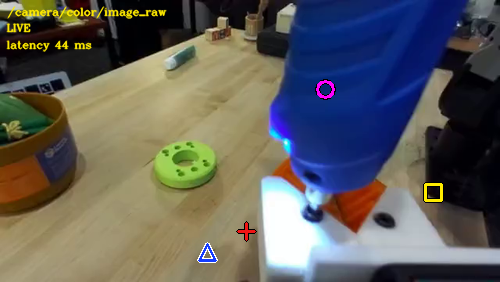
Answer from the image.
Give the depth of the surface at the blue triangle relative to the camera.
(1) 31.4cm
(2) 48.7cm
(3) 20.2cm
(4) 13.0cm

1

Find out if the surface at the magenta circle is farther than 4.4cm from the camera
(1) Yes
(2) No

1

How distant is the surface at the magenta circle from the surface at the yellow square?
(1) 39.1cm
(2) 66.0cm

1

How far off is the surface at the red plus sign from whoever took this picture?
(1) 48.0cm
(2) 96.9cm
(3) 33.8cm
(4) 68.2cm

3

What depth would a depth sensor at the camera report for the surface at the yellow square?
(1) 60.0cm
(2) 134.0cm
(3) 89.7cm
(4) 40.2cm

4

